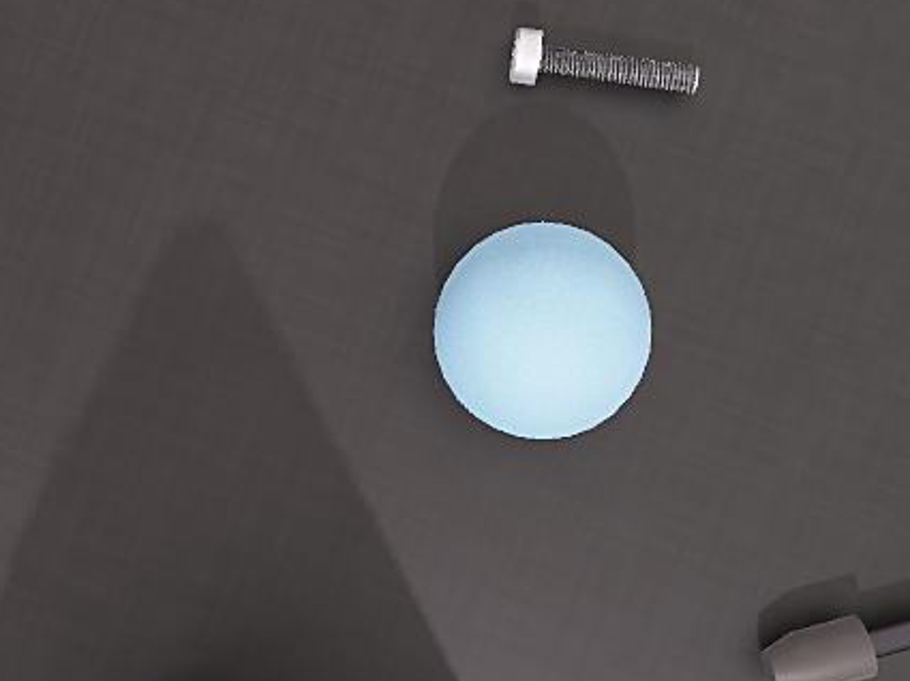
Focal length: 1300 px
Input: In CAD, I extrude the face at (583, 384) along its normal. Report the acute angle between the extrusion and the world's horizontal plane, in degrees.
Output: 55
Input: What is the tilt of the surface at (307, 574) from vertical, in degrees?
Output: 90
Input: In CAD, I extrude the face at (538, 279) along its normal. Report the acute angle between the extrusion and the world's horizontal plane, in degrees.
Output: 65
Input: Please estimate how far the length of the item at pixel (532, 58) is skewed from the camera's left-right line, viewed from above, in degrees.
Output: 8
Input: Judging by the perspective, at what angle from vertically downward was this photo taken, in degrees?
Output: 3
